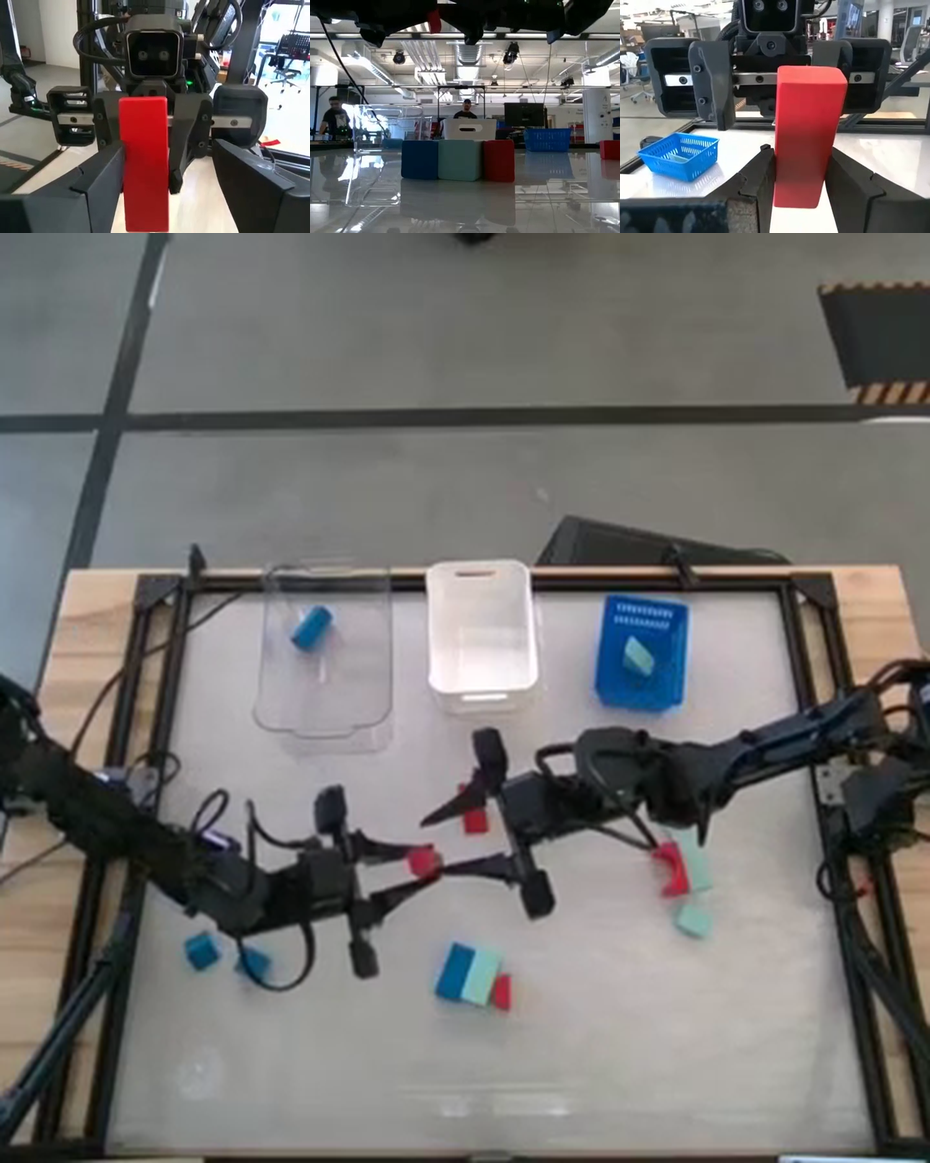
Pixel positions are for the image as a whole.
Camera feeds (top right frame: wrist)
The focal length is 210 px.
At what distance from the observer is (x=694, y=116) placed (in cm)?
18.1

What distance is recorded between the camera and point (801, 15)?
171 millimetres

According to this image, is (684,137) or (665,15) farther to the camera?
(665,15)

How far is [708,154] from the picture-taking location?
1.568ft

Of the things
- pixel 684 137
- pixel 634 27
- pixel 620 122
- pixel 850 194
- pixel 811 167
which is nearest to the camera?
pixel 850 194

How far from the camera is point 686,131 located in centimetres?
68.7

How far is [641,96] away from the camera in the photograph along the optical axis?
4.60 metres

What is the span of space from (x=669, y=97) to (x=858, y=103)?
0.527 ft

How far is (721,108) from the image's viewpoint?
0.12 meters

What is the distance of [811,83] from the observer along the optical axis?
0.08m

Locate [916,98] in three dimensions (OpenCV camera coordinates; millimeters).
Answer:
(564, -73, 809)

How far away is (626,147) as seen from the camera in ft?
8.37

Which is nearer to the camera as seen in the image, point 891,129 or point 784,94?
point 784,94

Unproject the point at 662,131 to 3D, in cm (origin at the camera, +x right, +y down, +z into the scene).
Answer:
(-155.4, 21.0, 291.2)

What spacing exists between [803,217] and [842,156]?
0.28m

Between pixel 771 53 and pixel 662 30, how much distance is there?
4.53 m

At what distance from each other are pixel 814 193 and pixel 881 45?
12.5 centimetres
